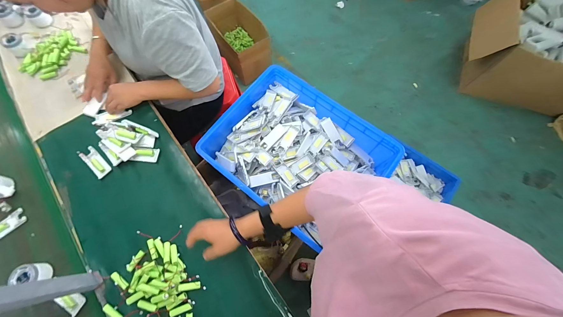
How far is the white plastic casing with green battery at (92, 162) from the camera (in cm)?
67.2
